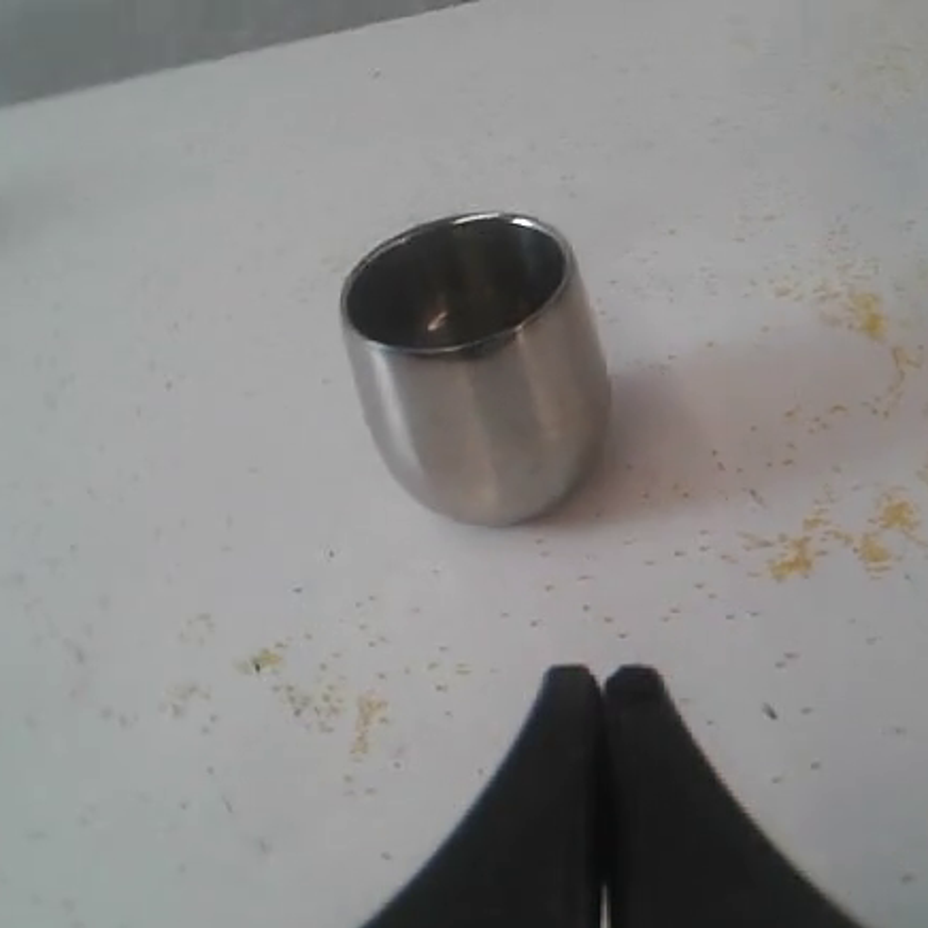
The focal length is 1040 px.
The z-distance from the camera to the small steel cup is 27.4cm.
The breadth of the small steel cup is about 7.0cm.
